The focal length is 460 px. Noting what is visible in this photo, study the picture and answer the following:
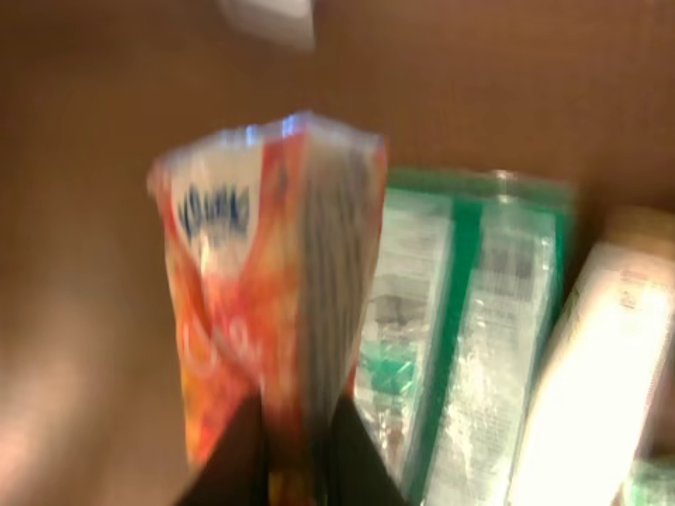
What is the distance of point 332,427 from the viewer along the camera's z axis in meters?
0.077

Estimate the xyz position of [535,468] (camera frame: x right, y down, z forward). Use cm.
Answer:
(12.6, 13.9, 30.7)

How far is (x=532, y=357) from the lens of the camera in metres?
0.317

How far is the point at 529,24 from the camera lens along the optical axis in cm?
34.7

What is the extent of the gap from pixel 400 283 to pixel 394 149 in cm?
10.4

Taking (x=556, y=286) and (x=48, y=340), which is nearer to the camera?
(x=556, y=286)

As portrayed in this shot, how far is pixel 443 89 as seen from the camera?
355 millimetres

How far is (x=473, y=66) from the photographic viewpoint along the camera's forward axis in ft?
1.155

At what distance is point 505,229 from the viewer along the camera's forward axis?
0.329 m

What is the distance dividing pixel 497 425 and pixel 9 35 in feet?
1.793

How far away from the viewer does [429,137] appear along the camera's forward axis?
356mm

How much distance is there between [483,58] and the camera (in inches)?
13.81

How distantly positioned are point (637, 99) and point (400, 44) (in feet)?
0.557

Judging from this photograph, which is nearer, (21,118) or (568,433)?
(568,433)

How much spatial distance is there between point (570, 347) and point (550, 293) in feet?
0.121

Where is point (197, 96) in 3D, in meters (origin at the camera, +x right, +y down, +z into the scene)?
(-0.121, -0.135, 0.382)

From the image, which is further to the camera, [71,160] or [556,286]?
[71,160]
